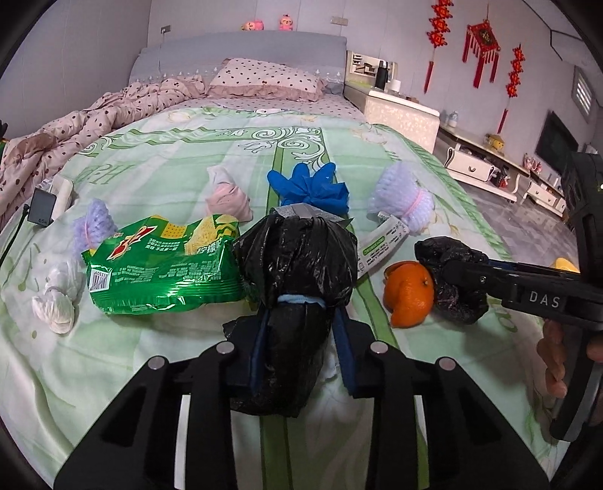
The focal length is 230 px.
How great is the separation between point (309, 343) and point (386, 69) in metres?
2.03

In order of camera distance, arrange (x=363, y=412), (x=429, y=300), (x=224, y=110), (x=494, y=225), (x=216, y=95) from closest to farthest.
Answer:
(x=363, y=412) → (x=429, y=300) → (x=224, y=110) → (x=216, y=95) → (x=494, y=225)

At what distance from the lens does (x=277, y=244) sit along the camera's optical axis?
0.366ft

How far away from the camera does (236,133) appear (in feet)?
1.57

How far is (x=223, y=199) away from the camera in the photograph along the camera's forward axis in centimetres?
22.5

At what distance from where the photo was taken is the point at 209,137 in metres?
0.45

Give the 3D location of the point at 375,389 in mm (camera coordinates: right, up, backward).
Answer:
(24, -47, -63)

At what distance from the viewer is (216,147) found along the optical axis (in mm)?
407

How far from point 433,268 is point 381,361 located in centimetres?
13.3

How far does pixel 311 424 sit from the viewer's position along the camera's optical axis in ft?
0.34

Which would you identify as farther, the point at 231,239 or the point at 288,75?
the point at 288,75

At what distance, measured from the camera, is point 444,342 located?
14.4 centimetres

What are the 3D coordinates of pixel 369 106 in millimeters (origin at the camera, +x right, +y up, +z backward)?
(340, 706, -992)

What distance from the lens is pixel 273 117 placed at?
58.5 centimetres

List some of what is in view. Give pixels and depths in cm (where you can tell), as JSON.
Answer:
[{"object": "blue glove", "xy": [309, 185], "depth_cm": 27.4}, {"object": "black tied-up bag", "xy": [298, 264], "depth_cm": 10.7}, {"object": "white tied wad", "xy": [57, 298]}, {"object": "green snack bag", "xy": [166, 268], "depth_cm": 12.1}]

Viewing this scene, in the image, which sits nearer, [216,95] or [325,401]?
[325,401]

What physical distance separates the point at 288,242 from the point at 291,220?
1.2 centimetres

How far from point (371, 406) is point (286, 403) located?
0.06m
